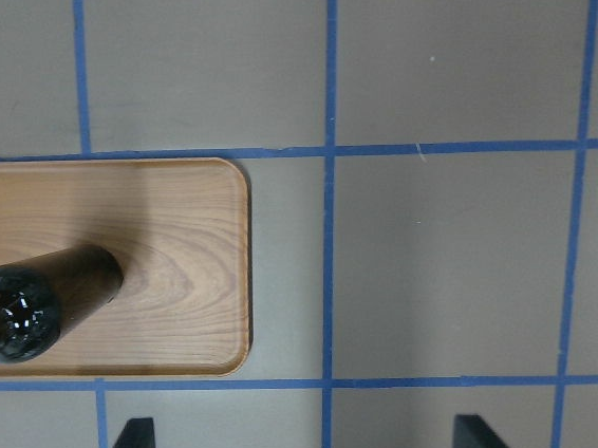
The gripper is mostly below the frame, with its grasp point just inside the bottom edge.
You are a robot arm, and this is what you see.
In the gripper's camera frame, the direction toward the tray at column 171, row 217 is up.
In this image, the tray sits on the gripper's left.
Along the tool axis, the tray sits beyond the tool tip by 0.34 meters.
